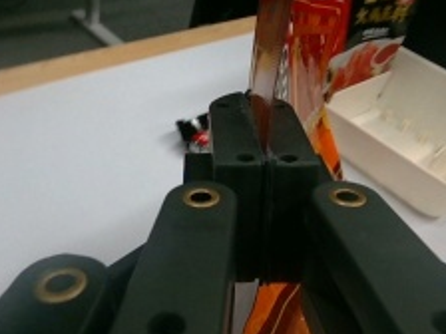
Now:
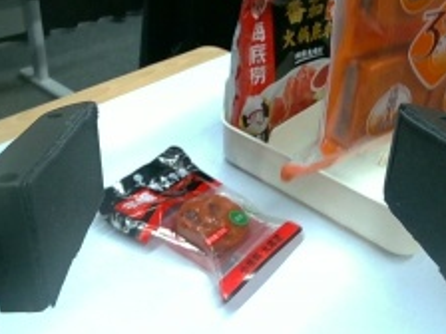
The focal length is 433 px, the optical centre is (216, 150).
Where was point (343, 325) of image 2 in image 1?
hidden
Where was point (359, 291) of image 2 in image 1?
hidden
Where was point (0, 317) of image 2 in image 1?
[103, 203]
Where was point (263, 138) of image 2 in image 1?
[324, 100]
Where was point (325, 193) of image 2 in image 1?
[371, 154]
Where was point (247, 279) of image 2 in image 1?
hidden
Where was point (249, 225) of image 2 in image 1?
hidden
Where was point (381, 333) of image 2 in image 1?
hidden
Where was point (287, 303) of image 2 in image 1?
hidden
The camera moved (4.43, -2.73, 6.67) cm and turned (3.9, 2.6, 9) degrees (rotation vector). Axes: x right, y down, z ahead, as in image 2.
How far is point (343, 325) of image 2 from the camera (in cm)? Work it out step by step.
Same point in image 1: hidden, so can't triangulate
Depth by eye ≈ 31.0 cm
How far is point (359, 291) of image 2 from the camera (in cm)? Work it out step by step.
Same point in image 1: hidden, so can't triangulate
Depth by eye ≈ 33.6 cm
